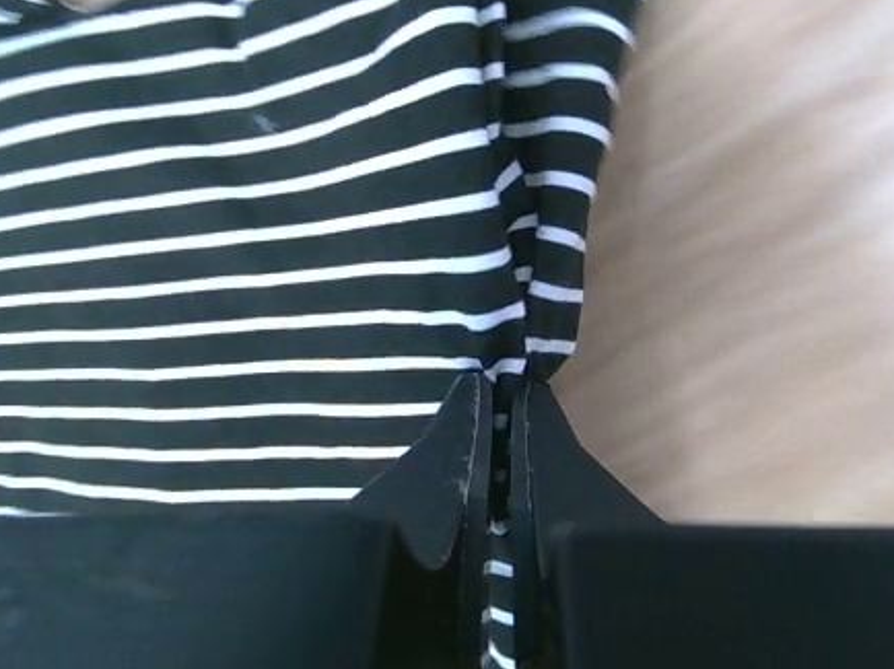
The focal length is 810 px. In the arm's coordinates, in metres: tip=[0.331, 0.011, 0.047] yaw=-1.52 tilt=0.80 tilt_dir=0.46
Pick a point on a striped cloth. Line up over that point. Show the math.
Striped cloth: at (221, 215)
Where the gripper would land: (564, 366)
Error right in the image ≈ -0.073 m
Error up in the image ≈ 0.033 m
Image right, in the arm's axes = (cos(yaw), sin(yaw)) = (cos(-1.52), sin(-1.52)) = (0.051, -0.999)
Image up, in the arm's axes = (-sin(yaw), cos(yaw)) = (0.999, 0.051)
Move = error right * image right + error up * image up = -0.073 * (0.051, -0.999) + 0.033 * (0.999, 0.051) = (0.029, 0.075) m
Goal = tip + move = (0.331, 0.011) + (0.029, 0.075) = (0.360, 0.086) m
Length of the move = sqrt(0.029^2 + 0.075^2) = 0.080 m
Already lined up (within 0.02 m)? 0.080 >= 0.02, so no
